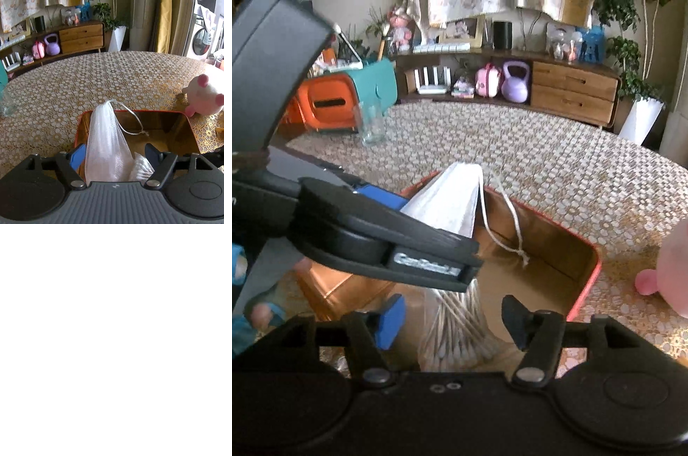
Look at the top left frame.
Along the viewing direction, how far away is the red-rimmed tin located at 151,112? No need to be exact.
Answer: About 8 inches
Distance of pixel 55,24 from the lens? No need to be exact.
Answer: About 51 inches
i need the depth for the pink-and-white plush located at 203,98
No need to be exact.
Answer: About 10 inches
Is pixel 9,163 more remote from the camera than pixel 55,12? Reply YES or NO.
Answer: NO
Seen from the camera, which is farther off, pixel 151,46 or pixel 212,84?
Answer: Pixel 151,46
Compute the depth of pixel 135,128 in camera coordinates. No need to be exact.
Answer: About 9 inches
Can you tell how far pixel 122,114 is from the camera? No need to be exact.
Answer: About 8 inches
